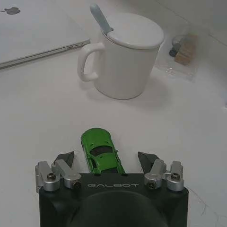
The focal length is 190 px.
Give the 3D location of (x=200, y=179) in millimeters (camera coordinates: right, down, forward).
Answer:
(108, 83, 239)

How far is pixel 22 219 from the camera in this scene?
174mm

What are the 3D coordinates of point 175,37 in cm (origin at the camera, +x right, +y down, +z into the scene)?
(13.6, -16.7, 41.9)

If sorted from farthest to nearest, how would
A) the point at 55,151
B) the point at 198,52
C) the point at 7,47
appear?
the point at 198,52, the point at 7,47, the point at 55,151

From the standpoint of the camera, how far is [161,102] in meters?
0.31

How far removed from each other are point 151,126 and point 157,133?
14 millimetres

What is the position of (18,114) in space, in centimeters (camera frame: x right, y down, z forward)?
(-13.0, 0.1, 24.3)

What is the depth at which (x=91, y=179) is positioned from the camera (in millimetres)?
133

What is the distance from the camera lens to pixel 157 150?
0.25 meters

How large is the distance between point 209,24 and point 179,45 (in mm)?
147

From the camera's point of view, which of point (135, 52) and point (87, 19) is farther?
point (87, 19)

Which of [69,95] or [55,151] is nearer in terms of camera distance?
[55,151]

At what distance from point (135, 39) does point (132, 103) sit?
0.326ft

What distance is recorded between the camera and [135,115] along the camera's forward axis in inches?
11.09

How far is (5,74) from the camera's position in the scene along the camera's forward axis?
28.2 centimetres

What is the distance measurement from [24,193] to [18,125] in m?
0.09

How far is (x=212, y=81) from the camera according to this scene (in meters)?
0.37

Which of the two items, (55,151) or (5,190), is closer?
(5,190)

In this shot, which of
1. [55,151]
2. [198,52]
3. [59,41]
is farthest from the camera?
[198,52]

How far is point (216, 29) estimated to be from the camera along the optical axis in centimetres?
47.1

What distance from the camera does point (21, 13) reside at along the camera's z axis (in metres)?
0.38

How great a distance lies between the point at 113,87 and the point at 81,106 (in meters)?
0.05

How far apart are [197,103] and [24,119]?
0.27m
